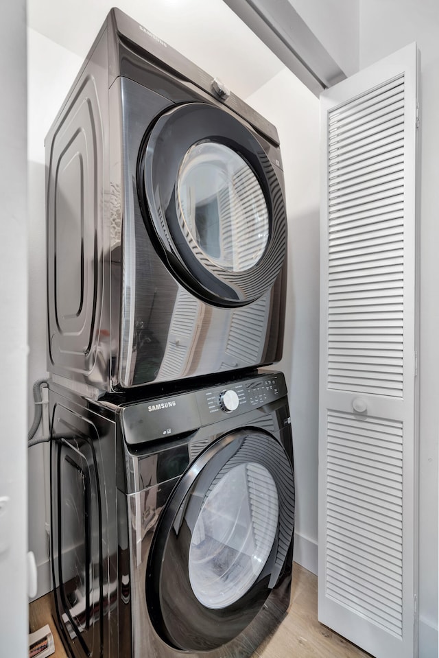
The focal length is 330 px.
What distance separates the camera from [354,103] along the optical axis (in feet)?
4.15

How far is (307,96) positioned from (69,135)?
1.25 metres

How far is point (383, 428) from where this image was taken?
122 centimetres

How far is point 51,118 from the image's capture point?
1.53 meters

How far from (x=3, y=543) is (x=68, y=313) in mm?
896

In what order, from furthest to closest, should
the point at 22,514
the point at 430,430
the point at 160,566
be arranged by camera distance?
1. the point at 430,430
2. the point at 160,566
3. the point at 22,514

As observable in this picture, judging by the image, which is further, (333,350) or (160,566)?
(333,350)

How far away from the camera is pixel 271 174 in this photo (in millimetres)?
1257

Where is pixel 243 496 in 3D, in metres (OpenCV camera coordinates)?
(0.08, 0.58, 1.15)

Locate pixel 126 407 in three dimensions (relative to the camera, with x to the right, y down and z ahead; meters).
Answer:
(-0.24, 0.20, 0.85)

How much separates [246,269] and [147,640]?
3.59ft

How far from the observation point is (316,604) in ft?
4.85

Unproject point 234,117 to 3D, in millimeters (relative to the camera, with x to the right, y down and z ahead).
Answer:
(49, -708, 1106)

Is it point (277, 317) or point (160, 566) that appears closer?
point (160, 566)

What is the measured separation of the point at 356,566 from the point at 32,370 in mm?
1581

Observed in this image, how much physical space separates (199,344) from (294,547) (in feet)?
4.71

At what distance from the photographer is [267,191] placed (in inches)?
48.8

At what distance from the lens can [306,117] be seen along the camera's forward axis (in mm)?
1725

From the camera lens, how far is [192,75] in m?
1.02

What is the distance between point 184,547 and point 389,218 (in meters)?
1.25

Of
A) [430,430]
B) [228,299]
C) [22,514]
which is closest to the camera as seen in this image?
[22,514]

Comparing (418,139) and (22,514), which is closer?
(22,514)

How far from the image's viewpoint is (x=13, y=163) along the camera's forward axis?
359 mm
